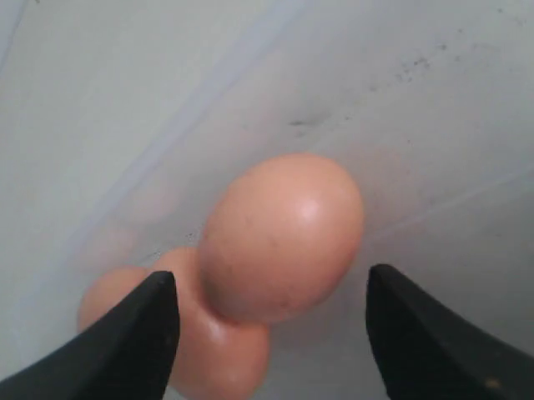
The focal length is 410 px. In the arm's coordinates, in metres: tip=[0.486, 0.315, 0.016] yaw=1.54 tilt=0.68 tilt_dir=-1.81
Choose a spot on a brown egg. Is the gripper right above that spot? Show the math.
Brown egg: at (280, 241)
Going straight down, the gripper lands at: (271, 299)
Error right in the image ≈ 0.005 m
Error up in the image ≈ 0.021 m
Image right, in the arm's axes = (cos(yaw), sin(yaw)) = (cos(1.54), sin(1.54)) = (0.031, 1.000)
Image up, in the arm's axes = (-sin(yaw), cos(yaw)) = (-1.000, 0.031)
Move = error right × image right + error up × image up = 0.005 × (0.031, 1.000) + 0.021 × (-1.000, 0.031) = (-0.021, 0.006) m
Target = tip + move = (0.486, 0.315) + (-0.021, 0.006) = (0.465, 0.321) m
Length of the move = √((-0.021)² + 0.006²) = 0.022 m
Lined up (within 0.02 m)? 0.022 ≥ 0.02, so no
